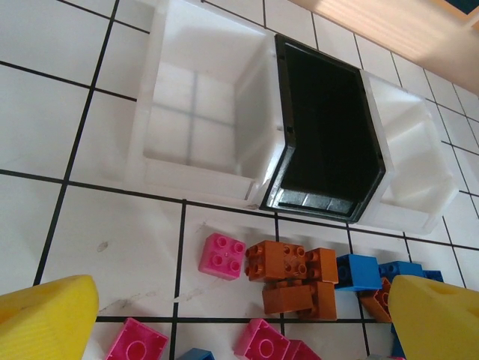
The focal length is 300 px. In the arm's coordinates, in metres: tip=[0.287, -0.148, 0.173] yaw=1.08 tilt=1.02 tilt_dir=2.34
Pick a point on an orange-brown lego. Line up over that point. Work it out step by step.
Orange-brown lego: pixel (322, 265)
Where the gripper would land: (143, 316)
Gap right in the picture ≈ 0.150 m
Gap up in the picture ≈ 0.045 m
Picture right, in the arm's axes = (cos(yaw), sin(yaw)) = (cos(1.08), sin(1.08)) = (0.471, 0.882)
Picture up, in the arm's axes = (-sin(yaw), cos(yaw)) = (-0.882, 0.471)
Move = gap right · picture right + gap up · picture up = 0.150 · (0.471, 0.882) + 0.045 · (-0.882, 0.471) = (0.031, 0.153) m
Target = tip + move = (0.287, -0.148) + (0.031, 0.153) = (0.318, 0.005) m
Length of the move = √(0.031² + 0.153²) = 0.156 m
Lined up to begin with (within 0.02 m)? 0.156 ≥ 0.02, so no
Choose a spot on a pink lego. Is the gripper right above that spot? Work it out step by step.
Pink lego: pixel (223, 253)
Where the gripper would land: (143, 316)
Gap right in the picture ≈ 0.055 m
Gap up in the picture ≈ 0.050 m
Picture right, in the arm's axes = (cos(yaw), sin(yaw)) = (cos(1.08), sin(1.08)) = (0.471, 0.882)
Picture up, in the arm's axes = (-sin(yaw), cos(yaw)) = (-0.882, 0.471)
Move = gap right · picture right + gap up · picture up = 0.055 · (0.471, 0.882) + 0.050 · (-0.882, 0.471) = (-0.018, 0.072) m
Target = tip + move = (0.287, -0.148) + (-0.018, 0.072) = (0.269, -0.076) m
Length of the move = √((-0.018)² + 0.072²) = 0.074 m
Lined up (within 0.02 m)? 0.074 ≥ 0.02, so no
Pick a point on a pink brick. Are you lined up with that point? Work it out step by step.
Pink brick: pixel (260, 343)
Where the gripper would land: (143, 316)
Gap right in the picture ≈ 0.088 m
Gap up in the picture ≈ -0.019 m
Picture right, in the arm's axes = (cos(yaw), sin(yaw)) = (cos(1.08), sin(1.08)) = (0.471, 0.882)
Picture up, in the arm's axes = (-sin(yaw), cos(yaw)) = (-0.882, 0.471)
Move = gap right · picture right + gap up · picture up = 0.088 · (0.471, 0.882) + (-0.019) · (-0.882, 0.471) = (0.058, 0.069) m
Target = tip + move = (0.287, -0.148) + (0.058, 0.069) = (0.345, -0.079) m
Length of the move = √(0.058² + 0.069²) = 0.090 m
Lined up (within 0.02 m)? 0.090 ≥ 0.02, so no
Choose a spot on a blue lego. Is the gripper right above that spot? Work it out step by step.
Blue lego: pixel (358, 274)
Where the gripper would land: (143, 316)
Gap right in the picture ≈ 0.194 m
Gap up in the picture ≈ 0.042 m
Picture right, in the arm's axes = (cos(yaw), sin(yaw)) = (cos(1.08), sin(1.08)) = (0.471, 0.882)
Picture up, in the arm's axes = (-sin(yaw), cos(yaw)) = (-0.882, 0.471)
Move = gap right · picture right + gap up · picture up = 0.194 · (0.471, 0.882) + 0.042 · (-0.882, 0.471) = (0.054, 0.191) m
Target = tip + move = (0.287, -0.148) + (0.054, 0.191) = (0.341, 0.043) m
Length of the move = √(0.054² + 0.191²) = 0.198 m
Lined up (within 0.02 m)? 0.198 ≥ 0.02, so no
